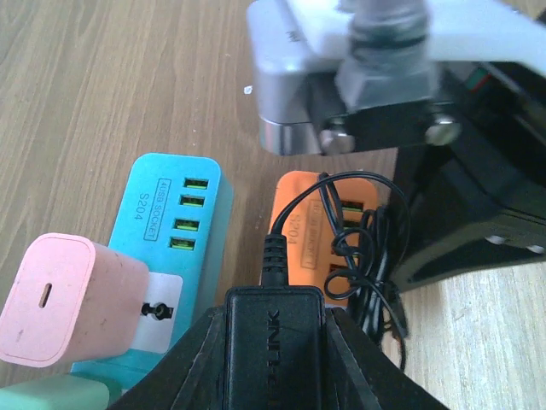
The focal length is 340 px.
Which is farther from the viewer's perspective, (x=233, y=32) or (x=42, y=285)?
(x=233, y=32)

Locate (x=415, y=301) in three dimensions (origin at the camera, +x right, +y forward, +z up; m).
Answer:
(0.073, 0.170, -0.047)

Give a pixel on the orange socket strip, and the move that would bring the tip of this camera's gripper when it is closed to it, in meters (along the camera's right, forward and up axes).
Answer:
(300, 224), offset (0.013, 0.059, 0.027)

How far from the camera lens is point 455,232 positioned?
0.094 metres

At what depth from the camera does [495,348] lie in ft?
0.527

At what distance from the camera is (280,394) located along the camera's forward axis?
0.076 m

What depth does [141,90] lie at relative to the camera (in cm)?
23.0

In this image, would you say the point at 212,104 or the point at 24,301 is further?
the point at 212,104

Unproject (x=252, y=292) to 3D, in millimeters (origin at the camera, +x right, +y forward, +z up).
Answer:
(-5, 86, -22)

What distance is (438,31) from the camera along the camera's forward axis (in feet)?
0.174

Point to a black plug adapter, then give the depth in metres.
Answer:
[273,350], 0.080 metres

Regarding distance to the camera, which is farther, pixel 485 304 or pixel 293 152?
pixel 485 304

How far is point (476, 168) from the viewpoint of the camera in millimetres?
85

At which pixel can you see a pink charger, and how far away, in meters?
(64, 299), 0.110 meters

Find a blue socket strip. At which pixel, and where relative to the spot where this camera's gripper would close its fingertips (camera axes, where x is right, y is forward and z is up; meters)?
(175, 231), offset (-0.047, 0.066, 0.023)

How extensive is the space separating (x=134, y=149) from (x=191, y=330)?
168mm

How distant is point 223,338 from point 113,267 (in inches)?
2.59

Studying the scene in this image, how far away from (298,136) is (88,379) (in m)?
0.126

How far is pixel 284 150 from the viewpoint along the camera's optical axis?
0.072 m

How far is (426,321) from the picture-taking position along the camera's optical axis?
167 millimetres

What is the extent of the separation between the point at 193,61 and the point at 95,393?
0.205 m
